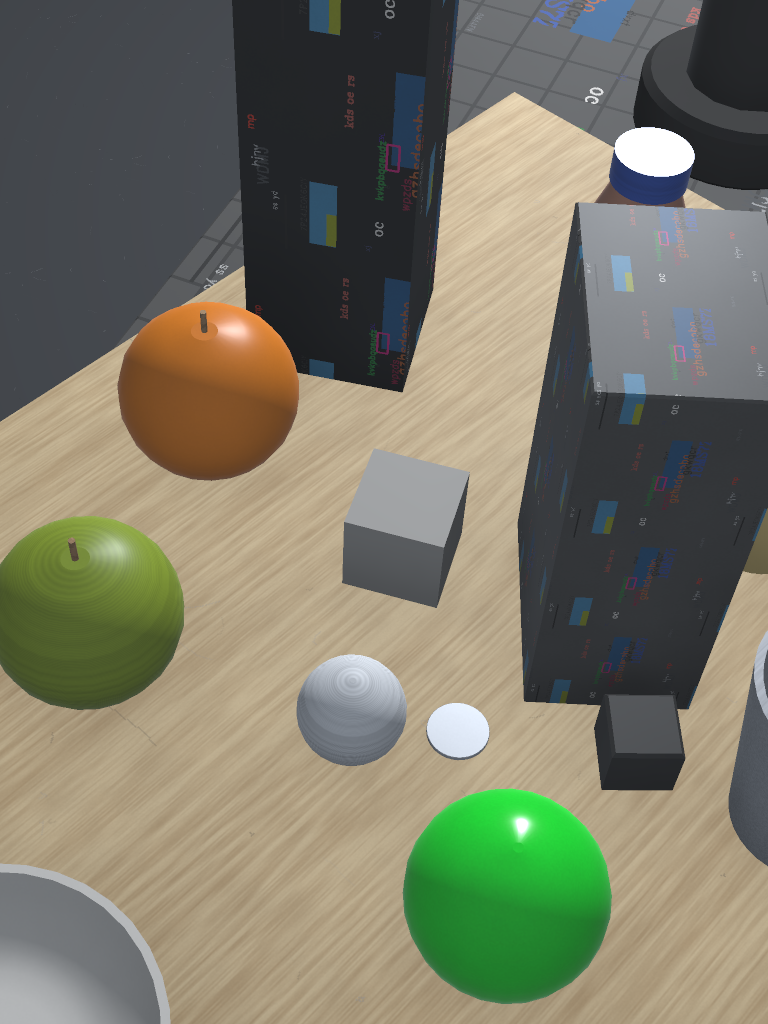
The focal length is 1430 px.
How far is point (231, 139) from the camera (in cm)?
197.8
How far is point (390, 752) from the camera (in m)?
0.529
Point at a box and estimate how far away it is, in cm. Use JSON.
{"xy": [645, 452], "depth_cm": 43.2}
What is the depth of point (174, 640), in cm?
51.6
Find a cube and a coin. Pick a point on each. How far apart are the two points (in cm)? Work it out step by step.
Cube: pixel (639, 742), depth ≈ 50.6 cm
Coin: pixel (457, 731), depth ≈ 53.3 cm
Gap across the image ≈ 6.3 cm
Depth gap = 53.3 − 50.6 = 2.7 cm
Total distance = √(gap across the image² + depth gap²) = √(6.3² + 2.7²) = 6.9 cm
